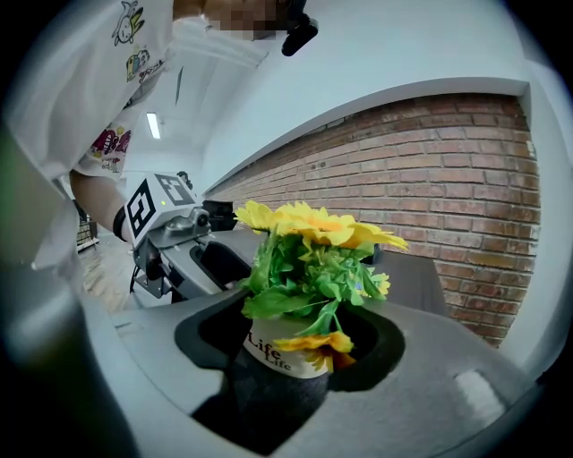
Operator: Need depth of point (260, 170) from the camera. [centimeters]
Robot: Point (260, 170) sits about 132.9 centimeters away.
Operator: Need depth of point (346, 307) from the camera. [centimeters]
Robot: Point (346, 307) sits about 6.3 centimeters away.
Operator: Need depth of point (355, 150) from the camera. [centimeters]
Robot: Point (355, 150) sits about 57.9 centimeters away.
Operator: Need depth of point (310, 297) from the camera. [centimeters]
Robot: Point (310, 297) sits about 7.4 centimeters away.
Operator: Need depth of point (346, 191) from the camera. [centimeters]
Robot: Point (346, 191) sits about 64.5 centimeters away.
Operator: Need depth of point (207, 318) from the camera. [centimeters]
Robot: Point (207, 318) sits about 5.0 centimeters away.
